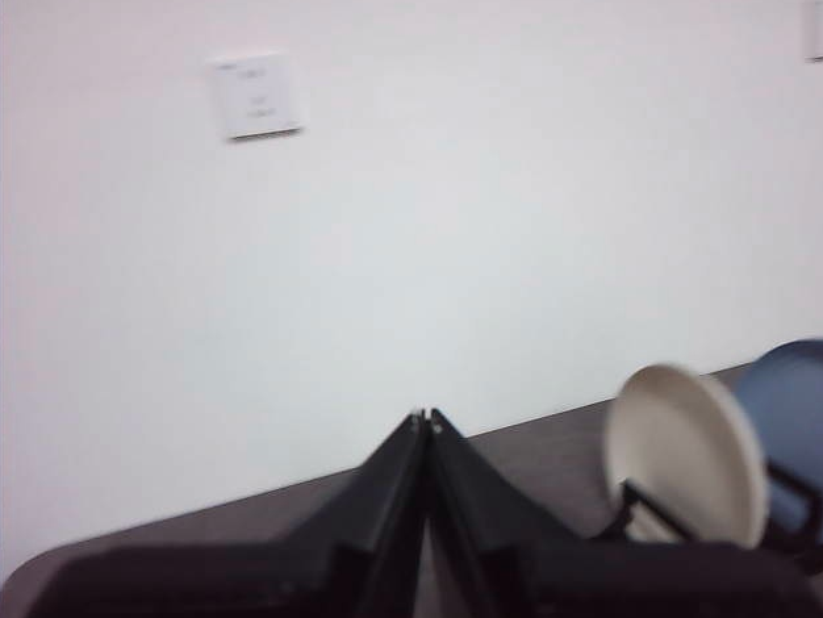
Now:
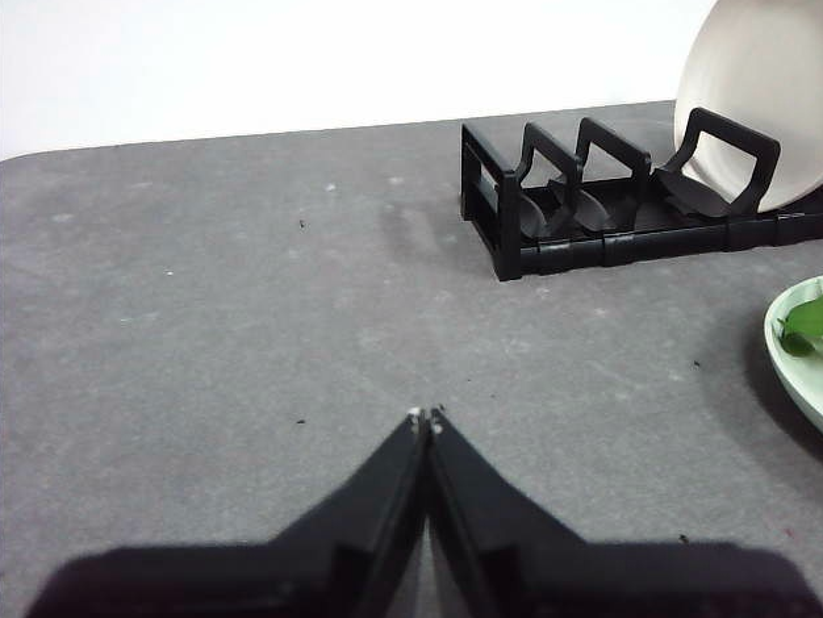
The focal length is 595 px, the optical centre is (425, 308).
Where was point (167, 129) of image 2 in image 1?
[173, 506]
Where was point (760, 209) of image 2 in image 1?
hidden
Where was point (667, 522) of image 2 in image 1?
out of view
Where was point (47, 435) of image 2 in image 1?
out of view
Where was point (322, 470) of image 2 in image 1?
out of view
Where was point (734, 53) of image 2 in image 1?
[642, 430]
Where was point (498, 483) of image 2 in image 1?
on the gripper
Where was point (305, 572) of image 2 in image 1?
on the gripper
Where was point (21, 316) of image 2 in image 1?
out of view
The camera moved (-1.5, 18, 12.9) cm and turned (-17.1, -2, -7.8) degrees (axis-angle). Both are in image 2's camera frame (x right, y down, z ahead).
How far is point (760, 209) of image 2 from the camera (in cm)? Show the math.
Same point in image 1: hidden, so can't triangulate
Depth by eye: about 43.7 cm
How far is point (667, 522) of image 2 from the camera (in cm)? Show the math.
Same point in image 1: out of view, so can't triangulate
Depth by eye: about 25.1 cm
